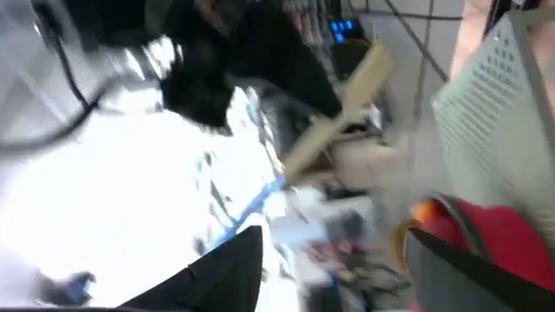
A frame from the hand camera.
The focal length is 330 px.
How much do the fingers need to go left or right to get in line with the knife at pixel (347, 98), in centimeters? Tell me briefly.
From here, 1.8 centimeters to the right.
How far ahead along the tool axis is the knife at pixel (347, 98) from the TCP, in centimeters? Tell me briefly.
The knife at pixel (347, 98): 13.1 centimeters.
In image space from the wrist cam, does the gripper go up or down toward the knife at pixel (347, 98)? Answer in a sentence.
Shift up.
